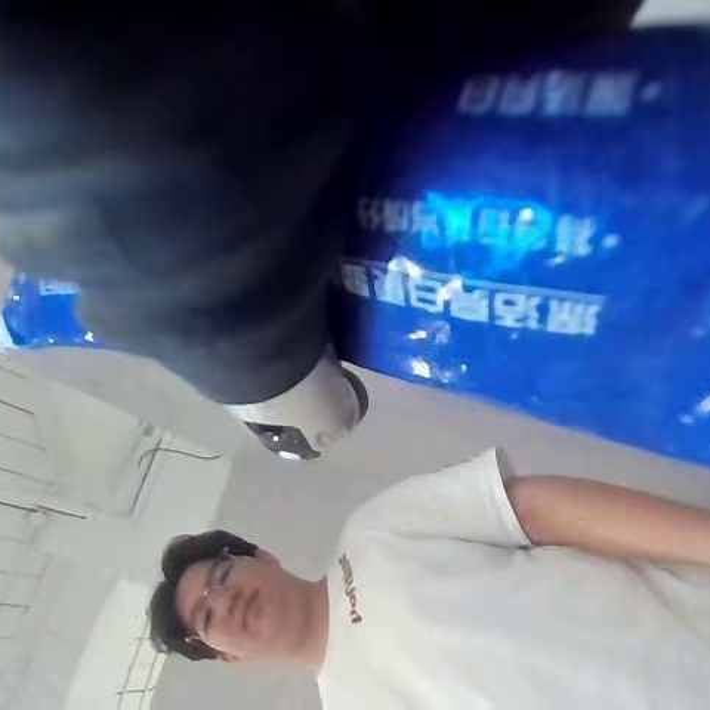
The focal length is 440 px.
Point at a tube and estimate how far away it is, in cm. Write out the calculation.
Position in the image: (577, 281)
Edges: (572, 49), (572, 426)
Span in pixels = 426 − 49 = 377 px
True span ≈ 5.6 cm
Distance from the camera = focal length × true span ÷ span in pixels = 440 × 5.6 ÷ 377 = 6.5 cm
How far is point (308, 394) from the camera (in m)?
0.100
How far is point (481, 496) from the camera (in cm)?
58.5
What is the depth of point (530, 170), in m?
0.064
